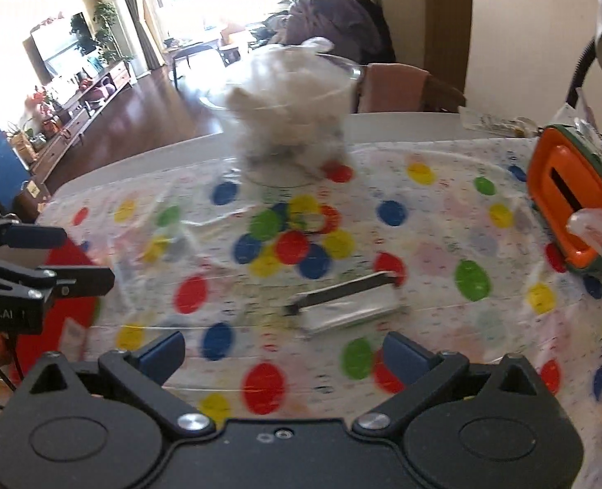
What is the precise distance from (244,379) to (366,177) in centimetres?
32.4

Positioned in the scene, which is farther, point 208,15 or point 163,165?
point 208,15

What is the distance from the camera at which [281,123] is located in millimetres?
365

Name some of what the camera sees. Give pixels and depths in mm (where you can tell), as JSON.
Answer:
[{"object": "clear plastic bowl", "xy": [292, 118]}, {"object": "dark strip", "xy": [346, 288], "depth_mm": 311}, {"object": "red disc", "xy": [191, 295], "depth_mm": 350}]

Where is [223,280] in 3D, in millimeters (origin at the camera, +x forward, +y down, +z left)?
(358, 43, 93)

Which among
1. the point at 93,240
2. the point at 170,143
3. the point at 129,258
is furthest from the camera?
the point at 170,143

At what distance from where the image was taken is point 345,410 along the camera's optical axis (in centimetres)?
25.1

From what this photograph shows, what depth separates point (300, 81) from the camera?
1.140 feet

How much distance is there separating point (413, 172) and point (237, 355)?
0.36 metres

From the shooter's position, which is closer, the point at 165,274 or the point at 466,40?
the point at 165,274

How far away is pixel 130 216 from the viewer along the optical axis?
0.46 metres

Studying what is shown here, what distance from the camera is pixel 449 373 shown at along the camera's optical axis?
73mm

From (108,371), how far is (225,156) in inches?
19.86

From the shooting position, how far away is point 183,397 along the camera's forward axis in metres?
0.27

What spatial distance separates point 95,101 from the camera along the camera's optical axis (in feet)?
8.67

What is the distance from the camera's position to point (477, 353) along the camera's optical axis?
264 millimetres

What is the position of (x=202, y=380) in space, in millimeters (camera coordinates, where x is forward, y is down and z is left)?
(282, 139, 101)

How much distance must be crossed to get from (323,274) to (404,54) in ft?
6.52
